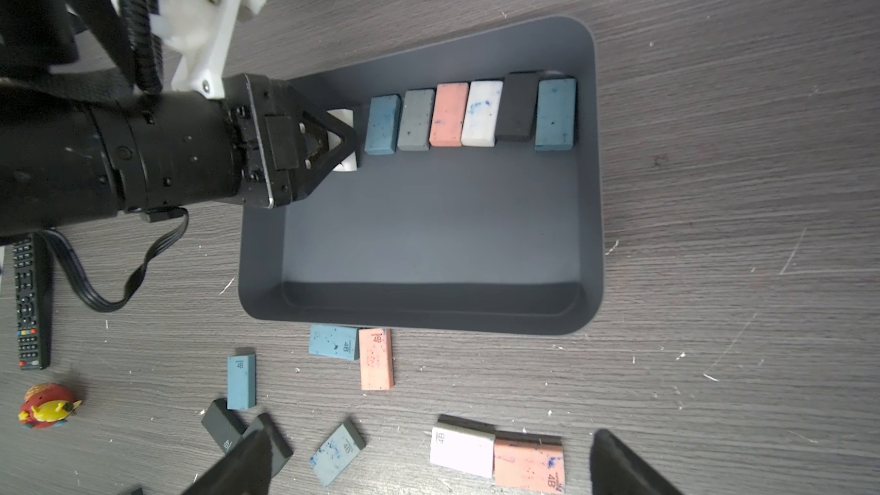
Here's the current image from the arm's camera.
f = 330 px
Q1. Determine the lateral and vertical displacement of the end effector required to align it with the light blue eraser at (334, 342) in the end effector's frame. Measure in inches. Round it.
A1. 4 to the left; 4 down

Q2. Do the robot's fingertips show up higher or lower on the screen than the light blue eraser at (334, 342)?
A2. Lower.

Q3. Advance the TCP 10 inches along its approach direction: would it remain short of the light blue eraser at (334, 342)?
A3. No.

